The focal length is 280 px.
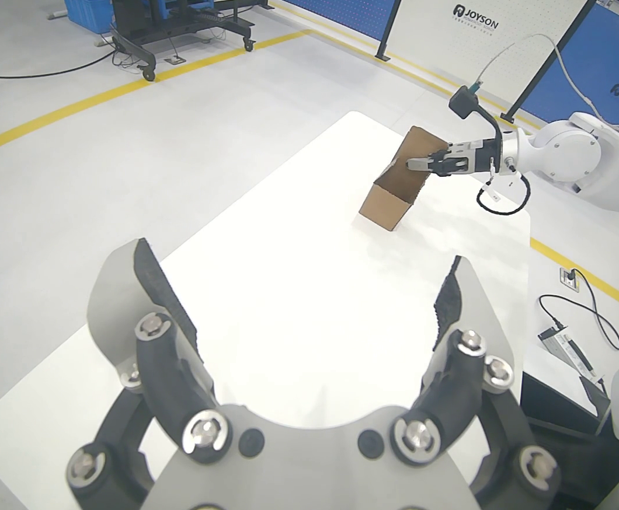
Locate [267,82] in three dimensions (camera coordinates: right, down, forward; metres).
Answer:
(-0.318, -1.293, 2.029)

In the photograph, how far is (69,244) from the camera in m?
1.04

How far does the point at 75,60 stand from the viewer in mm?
1709

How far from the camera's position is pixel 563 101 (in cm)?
225.5

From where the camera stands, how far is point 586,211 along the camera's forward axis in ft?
6.38

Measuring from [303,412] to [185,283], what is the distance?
0.806ft

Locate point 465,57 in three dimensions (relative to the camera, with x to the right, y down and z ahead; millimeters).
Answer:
(1472, -1868, 2462)

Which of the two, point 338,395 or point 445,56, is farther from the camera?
point 445,56

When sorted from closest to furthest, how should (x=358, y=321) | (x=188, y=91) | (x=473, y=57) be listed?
(x=358, y=321), (x=188, y=91), (x=473, y=57)

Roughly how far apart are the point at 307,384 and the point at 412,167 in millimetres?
420

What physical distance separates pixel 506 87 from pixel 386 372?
3.19 metres

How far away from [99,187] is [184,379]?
1.49m

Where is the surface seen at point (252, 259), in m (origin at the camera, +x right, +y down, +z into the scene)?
(-0.095, 0.007, 0.466)

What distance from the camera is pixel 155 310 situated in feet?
0.27

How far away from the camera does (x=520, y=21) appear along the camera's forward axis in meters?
2.05

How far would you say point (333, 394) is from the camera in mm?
381

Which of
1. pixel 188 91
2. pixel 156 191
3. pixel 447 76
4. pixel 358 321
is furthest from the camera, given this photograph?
pixel 447 76

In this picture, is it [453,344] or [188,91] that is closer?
[453,344]

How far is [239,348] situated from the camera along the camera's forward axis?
0.39m

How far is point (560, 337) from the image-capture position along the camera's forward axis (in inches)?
46.55

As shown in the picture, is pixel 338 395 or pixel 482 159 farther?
pixel 482 159

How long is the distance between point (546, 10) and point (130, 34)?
3.10 metres

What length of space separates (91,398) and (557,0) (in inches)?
133.66
